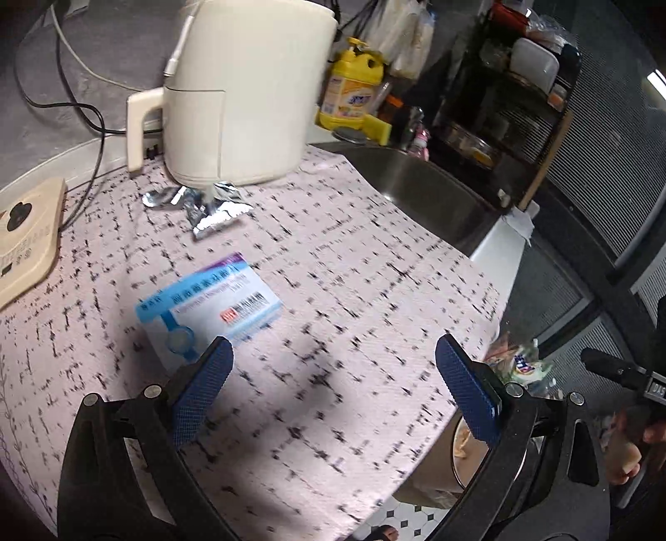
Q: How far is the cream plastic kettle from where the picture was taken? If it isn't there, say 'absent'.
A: 20.9 cm.
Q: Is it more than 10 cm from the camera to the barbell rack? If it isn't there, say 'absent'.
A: absent
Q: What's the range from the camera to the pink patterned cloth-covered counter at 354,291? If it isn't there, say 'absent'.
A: 25.1 cm.
